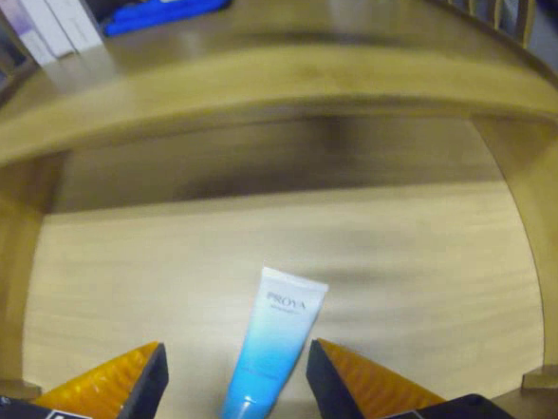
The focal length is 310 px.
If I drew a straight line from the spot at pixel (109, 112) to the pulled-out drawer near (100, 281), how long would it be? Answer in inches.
6.1 in.
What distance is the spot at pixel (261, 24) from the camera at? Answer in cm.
19.8 cm.
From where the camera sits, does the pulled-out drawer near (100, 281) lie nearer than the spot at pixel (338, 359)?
No.
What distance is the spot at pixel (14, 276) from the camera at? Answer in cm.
20.1 cm.
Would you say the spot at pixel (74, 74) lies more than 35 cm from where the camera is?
No.
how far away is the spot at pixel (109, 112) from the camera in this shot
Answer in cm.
14.4 cm.
